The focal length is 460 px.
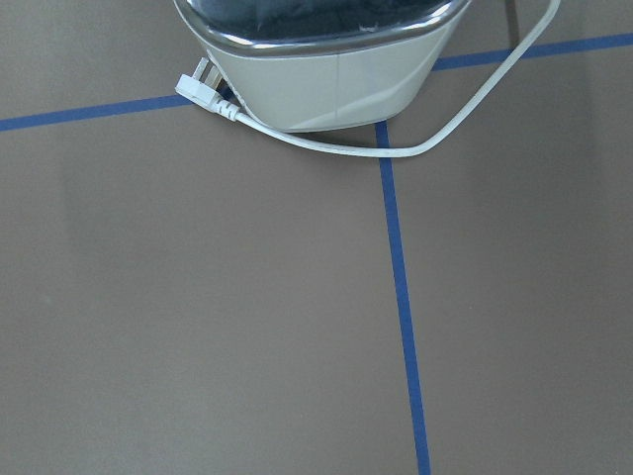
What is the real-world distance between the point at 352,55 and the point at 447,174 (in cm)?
19.0

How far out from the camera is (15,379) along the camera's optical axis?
403 millimetres

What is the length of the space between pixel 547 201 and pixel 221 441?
345 millimetres

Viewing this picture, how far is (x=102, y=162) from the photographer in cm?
40.0

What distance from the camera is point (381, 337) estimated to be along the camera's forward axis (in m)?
0.39

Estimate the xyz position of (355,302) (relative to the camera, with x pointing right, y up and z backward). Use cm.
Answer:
(3.3, -5.4, -39.1)

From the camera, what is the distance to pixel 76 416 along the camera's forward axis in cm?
40.1

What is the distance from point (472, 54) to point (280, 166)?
0.19m

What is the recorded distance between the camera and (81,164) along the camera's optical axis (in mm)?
401

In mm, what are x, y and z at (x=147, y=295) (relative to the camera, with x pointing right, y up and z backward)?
(-146, -49, -398)

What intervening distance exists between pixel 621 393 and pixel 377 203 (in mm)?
259

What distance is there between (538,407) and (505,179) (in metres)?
0.19

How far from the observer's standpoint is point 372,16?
0.694 feet

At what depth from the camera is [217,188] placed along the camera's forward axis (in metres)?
0.40

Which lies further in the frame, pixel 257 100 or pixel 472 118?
pixel 472 118

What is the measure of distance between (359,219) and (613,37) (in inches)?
10.34

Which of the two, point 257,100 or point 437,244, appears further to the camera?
point 437,244

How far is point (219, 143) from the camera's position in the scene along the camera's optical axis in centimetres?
39.6

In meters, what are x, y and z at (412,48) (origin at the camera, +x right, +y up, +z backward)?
(0.048, 0.095, -0.230)

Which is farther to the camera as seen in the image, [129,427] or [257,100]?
[129,427]

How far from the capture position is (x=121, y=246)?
39.9cm
